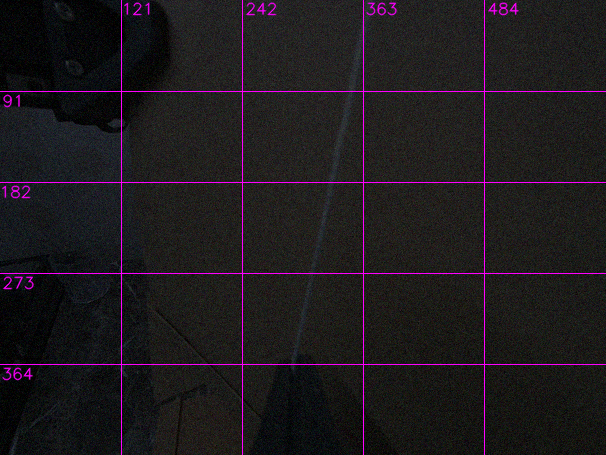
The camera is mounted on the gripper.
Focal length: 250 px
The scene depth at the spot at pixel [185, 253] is 14.3 cm.
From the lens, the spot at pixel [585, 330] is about 5.8 cm away.
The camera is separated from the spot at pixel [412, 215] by 7.2 cm.
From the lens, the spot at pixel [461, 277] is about 6.9 cm away.
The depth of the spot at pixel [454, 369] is 7.7 cm.
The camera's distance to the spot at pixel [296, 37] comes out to 7.6 cm.
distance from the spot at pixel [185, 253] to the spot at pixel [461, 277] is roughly 13.2 cm
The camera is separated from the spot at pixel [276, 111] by 8.7 cm.
